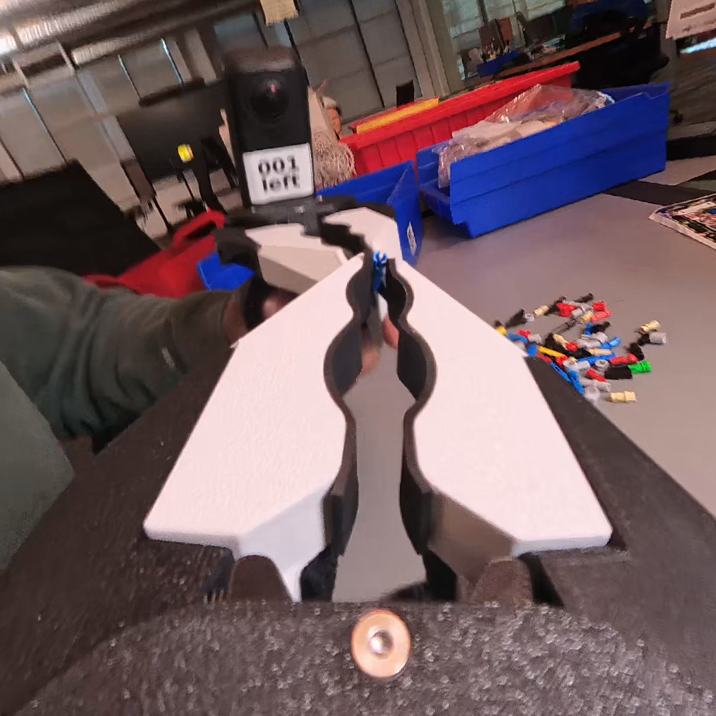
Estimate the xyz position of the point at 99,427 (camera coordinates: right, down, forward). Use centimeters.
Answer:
(-19.8, 4.8, 39.6)

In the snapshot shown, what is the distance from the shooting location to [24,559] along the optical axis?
67 millimetres

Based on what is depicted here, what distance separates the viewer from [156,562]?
6.5 centimetres

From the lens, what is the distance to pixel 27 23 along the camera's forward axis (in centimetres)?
446.3

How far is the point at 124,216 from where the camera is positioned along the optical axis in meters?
1.31

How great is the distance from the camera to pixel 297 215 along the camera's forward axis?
247mm

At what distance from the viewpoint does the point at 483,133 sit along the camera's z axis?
66.4 centimetres

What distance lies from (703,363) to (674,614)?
0.897ft

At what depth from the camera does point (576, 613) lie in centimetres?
5.8

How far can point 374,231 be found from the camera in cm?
19.3

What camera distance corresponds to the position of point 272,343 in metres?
0.10

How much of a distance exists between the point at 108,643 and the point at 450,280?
1.582 feet

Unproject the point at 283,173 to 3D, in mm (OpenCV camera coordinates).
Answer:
(-43, -112, 278)

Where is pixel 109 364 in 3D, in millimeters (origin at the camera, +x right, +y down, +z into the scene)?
(-181, 0, 369)
